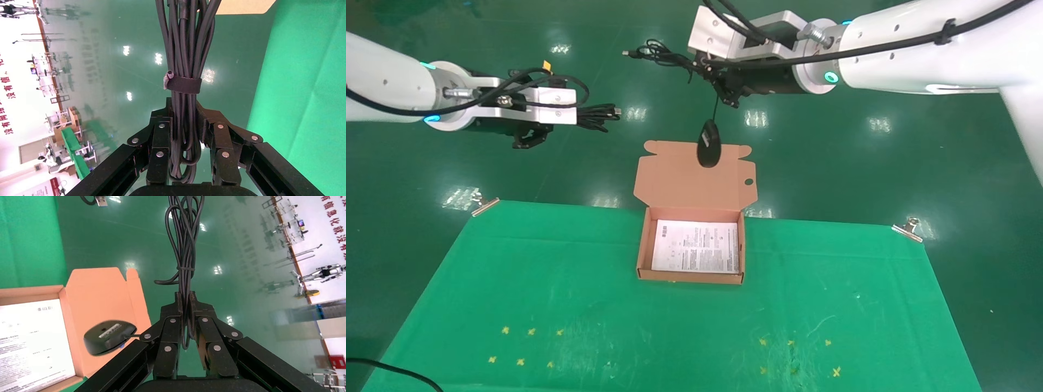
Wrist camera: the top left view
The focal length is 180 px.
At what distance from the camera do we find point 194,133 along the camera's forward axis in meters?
0.146

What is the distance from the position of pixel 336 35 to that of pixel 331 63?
51mm

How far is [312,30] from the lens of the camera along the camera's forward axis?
36.2 cm

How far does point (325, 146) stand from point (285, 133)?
0.083 meters

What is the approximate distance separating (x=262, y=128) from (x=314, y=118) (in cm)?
13.3

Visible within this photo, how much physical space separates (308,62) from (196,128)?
37.6 cm

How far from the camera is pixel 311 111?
40.6 cm

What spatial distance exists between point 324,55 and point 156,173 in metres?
0.437

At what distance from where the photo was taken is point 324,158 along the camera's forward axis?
411mm

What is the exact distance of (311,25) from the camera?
361 mm

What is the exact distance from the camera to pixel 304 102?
0.410 meters

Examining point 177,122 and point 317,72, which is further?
point 317,72

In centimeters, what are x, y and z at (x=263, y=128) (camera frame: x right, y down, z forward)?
(26.0, 8.1, 51.1)

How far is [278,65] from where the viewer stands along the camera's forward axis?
0.432 m

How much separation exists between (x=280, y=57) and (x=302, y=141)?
0.217 m

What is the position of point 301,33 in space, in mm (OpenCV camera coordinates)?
(274, -144, 378)

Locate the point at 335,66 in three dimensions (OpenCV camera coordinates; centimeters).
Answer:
(32.4, -6.7, 35.2)

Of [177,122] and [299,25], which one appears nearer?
[177,122]

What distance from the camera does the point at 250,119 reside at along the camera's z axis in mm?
536

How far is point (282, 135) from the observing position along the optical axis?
47.5 cm
